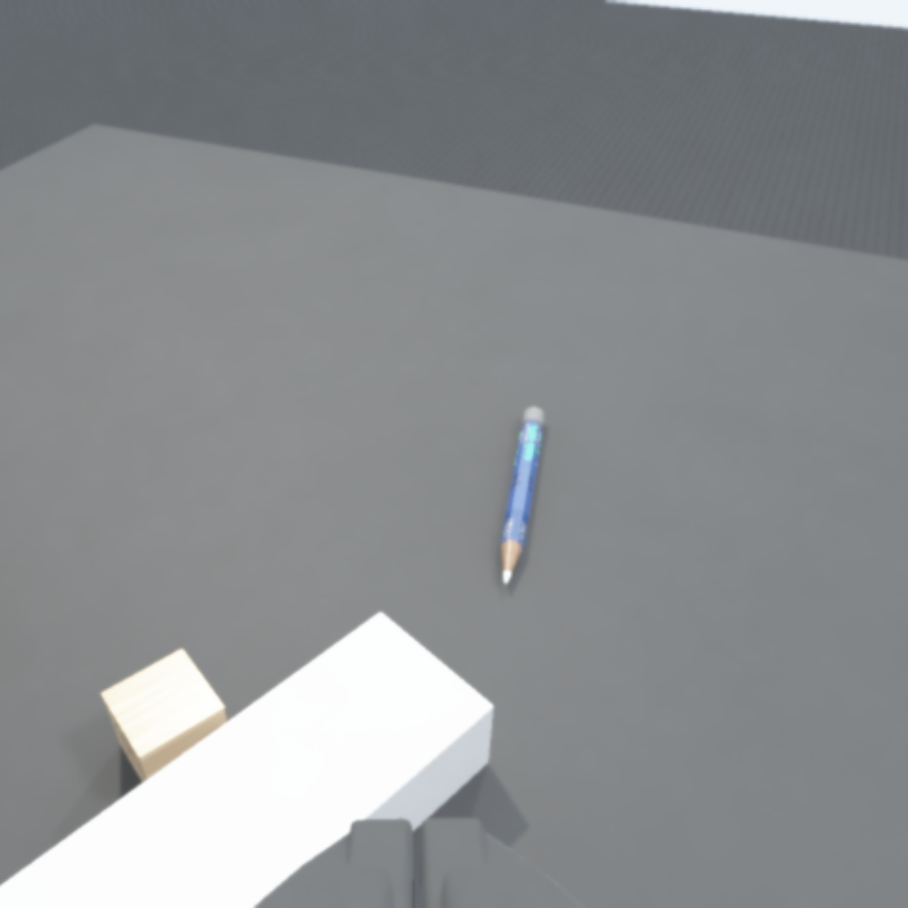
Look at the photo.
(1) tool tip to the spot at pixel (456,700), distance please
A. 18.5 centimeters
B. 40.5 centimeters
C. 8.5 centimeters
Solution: A. 18.5 centimeters
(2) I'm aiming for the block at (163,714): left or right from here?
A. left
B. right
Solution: A. left
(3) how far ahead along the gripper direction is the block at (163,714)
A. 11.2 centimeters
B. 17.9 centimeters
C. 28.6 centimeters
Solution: B. 17.9 centimeters
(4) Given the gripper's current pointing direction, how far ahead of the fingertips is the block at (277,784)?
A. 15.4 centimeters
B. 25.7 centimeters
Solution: A. 15.4 centimeters
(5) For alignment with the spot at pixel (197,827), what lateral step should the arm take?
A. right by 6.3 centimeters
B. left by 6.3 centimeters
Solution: B. left by 6.3 centimeters
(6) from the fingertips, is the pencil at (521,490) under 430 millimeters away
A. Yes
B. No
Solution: A. Yes
